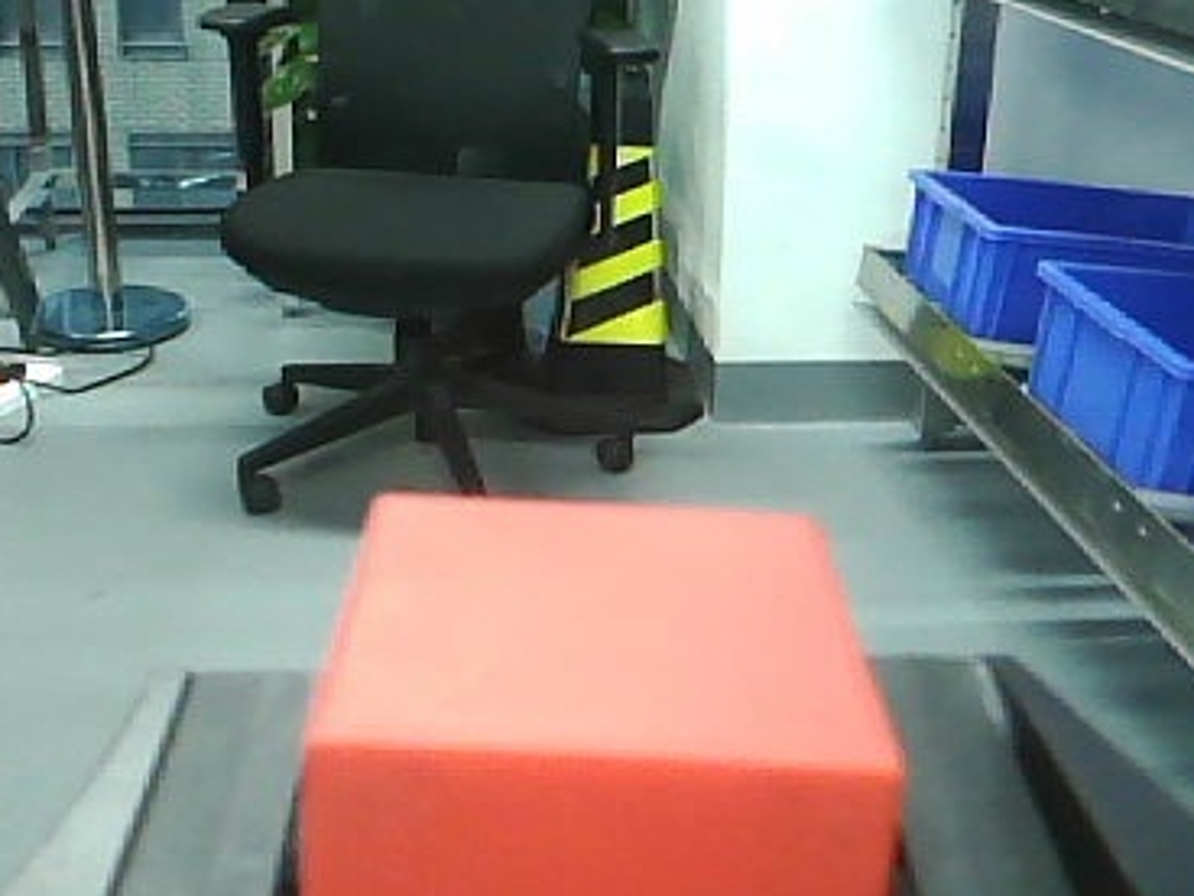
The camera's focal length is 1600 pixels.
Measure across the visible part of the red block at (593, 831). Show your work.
Physical span ~ 3.5 cm
Opposite edges: (303, 831), (897, 831)
Span in pixels = 897 - 303 = 594 px
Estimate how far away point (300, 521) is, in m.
2.375
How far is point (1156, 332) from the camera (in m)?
1.953
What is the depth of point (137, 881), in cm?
9.2
